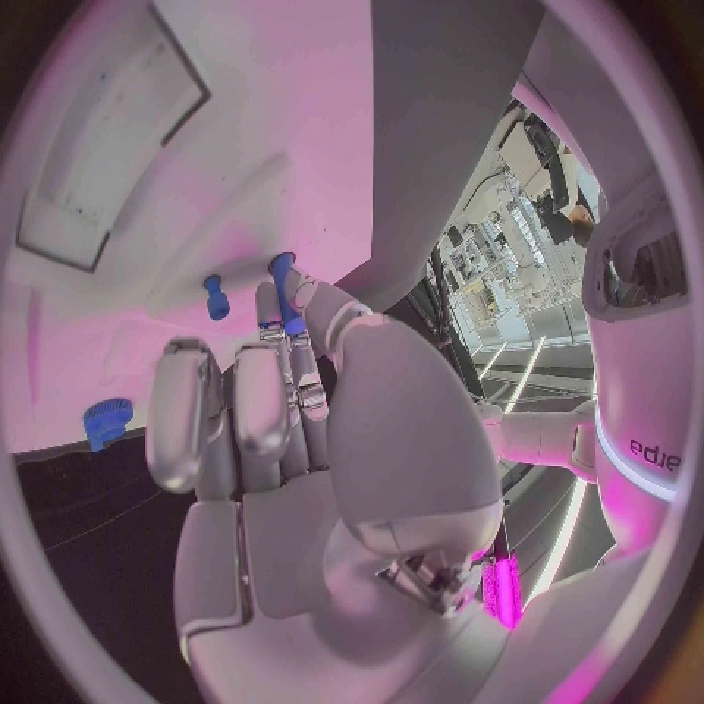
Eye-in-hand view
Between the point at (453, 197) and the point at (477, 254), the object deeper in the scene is the point at (477, 254).
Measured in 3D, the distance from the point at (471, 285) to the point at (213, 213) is 132 in.
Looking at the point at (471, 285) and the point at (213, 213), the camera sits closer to the point at (213, 213).
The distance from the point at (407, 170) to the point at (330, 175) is 3 in.
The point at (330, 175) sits 4 in from the camera.
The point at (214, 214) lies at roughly 3 in from the camera.
